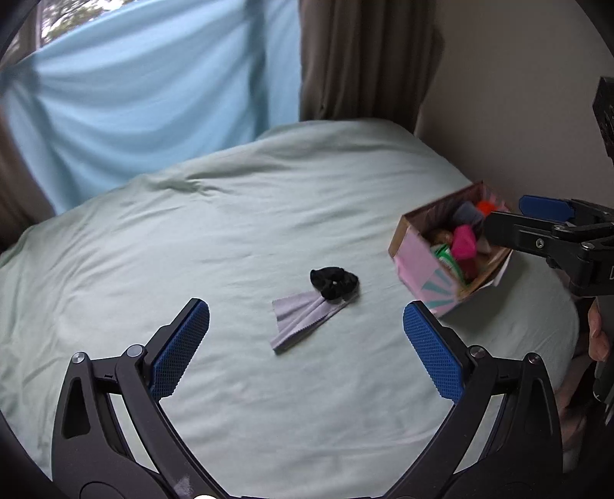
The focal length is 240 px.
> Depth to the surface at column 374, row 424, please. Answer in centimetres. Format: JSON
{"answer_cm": 25.0}
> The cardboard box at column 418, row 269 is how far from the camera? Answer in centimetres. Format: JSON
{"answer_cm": 36.7}
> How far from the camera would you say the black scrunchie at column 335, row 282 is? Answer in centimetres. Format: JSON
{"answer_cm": 39.8}
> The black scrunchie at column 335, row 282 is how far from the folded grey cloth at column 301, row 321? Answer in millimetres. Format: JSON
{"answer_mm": 89}
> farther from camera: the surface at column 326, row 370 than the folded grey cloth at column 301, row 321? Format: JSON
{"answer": false}
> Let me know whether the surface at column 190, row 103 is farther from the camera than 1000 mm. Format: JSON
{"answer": false}
